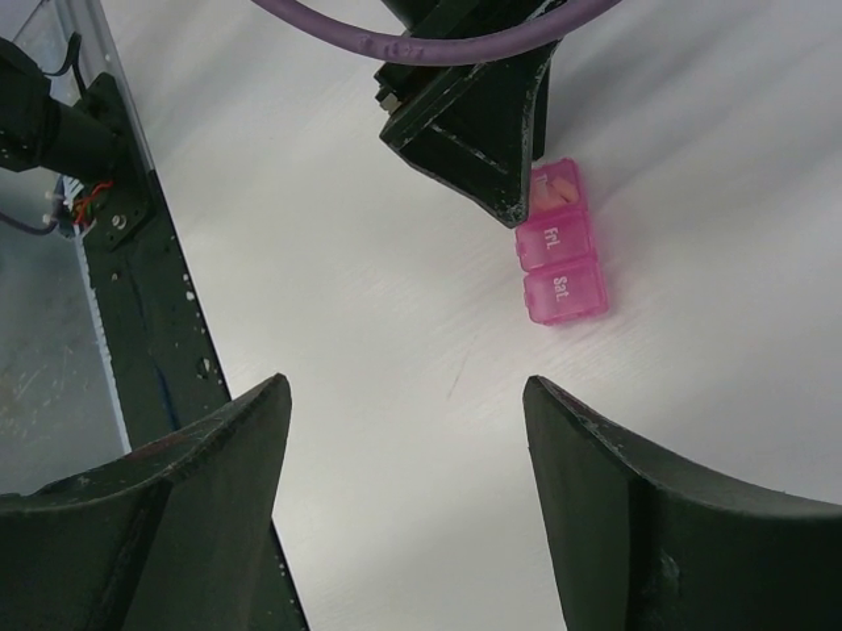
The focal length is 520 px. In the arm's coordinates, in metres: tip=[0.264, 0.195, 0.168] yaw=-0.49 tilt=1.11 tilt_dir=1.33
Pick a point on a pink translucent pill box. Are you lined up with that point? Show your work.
Pink translucent pill box: at (562, 283)
Going straight down, the gripper lands at: (538, 401)
Error right in the image ≈ 0.021 m
Error up in the image ≈ 0.060 m
Image right, in the arm's axes = (cos(yaw), sin(yaw)) = (cos(-0.49), sin(-0.49)) = (0.882, -0.471)
Image up, in the arm's axes = (-sin(yaw), cos(yaw)) = (0.471, 0.882)
Move = error right × image right + error up × image up = 0.021 × (0.882, -0.471) + 0.060 × (0.471, 0.882) = (0.047, 0.043) m
Goal = tip + move = (0.264, 0.195) + (0.047, 0.043) = (0.311, 0.238) m
Distance to move = √(0.047² + 0.043²) = 0.064 m
Lined up (within 0.02 m)? 0.064 ≥ 0.02, so no
